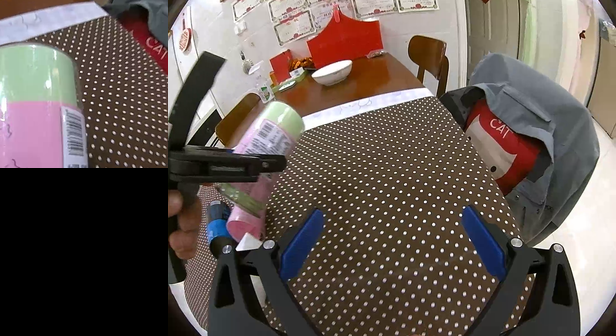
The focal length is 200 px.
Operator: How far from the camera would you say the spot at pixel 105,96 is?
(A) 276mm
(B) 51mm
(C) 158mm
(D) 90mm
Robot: A
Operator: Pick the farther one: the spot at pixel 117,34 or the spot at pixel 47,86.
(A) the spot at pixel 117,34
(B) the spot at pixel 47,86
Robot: A
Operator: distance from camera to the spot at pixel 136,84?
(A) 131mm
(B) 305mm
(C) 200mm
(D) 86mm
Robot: B
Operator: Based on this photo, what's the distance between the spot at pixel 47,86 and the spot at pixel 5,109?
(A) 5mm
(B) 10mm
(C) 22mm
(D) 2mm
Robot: C
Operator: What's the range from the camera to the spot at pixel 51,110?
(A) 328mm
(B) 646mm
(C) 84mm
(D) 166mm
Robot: C
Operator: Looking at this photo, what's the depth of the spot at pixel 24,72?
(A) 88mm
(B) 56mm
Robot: A
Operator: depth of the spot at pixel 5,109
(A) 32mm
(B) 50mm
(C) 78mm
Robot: C
